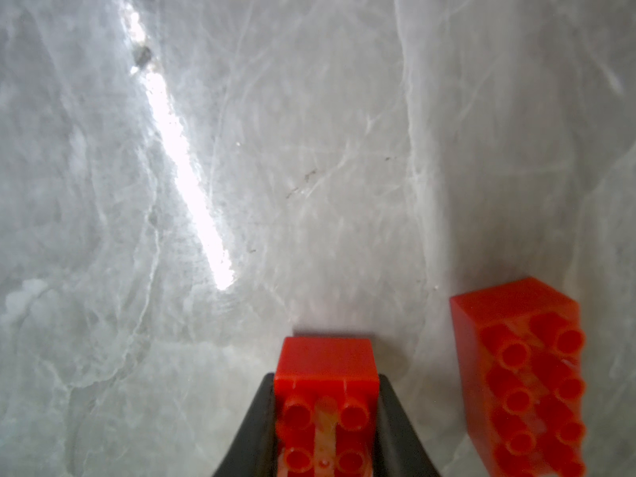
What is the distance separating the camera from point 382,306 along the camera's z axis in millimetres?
100

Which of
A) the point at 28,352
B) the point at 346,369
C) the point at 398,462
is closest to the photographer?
the point at 398,462

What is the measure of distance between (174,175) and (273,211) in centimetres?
3.4

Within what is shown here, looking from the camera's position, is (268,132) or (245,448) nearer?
(245,448)

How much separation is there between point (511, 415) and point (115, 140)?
155 millimetres

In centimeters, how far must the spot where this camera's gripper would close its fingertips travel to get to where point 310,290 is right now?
3.3

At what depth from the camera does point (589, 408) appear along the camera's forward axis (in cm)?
11.0

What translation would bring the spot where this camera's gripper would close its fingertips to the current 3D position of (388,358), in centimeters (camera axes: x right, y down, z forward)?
(2.3, -0.6, 1.0)

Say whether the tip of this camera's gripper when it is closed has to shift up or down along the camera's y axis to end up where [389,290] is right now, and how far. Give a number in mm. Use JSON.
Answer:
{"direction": "up", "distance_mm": 32}

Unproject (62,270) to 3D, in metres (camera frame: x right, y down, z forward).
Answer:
(-0.092, 0.011, 0.100)

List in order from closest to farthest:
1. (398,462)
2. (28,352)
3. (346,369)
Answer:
1. (398,462)
2. (346,369)
3. (28,352)

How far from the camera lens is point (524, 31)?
77 mm

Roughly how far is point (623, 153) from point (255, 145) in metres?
0.122

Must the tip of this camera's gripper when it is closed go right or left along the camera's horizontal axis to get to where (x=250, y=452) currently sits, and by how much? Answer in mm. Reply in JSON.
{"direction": "left", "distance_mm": 20}

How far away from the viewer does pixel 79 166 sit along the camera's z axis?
9.1cm

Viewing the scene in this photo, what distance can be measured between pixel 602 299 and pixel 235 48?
15.3 centimetres

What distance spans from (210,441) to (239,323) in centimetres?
5.6

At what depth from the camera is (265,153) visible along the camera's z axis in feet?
0.289

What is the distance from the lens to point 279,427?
0.083m

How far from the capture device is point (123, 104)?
8.6 centimetres

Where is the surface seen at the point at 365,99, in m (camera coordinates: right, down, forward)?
(0.015, -0.041, 0.083)

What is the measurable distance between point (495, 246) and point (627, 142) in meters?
0.051

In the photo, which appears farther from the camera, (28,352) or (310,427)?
(28,352)

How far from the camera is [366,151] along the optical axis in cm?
8.7

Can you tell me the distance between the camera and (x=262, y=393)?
3.28 inches

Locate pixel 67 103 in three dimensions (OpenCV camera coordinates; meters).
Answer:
(-0.078, -0.039, 0.086)

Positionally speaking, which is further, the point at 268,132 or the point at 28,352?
the point at 28,352
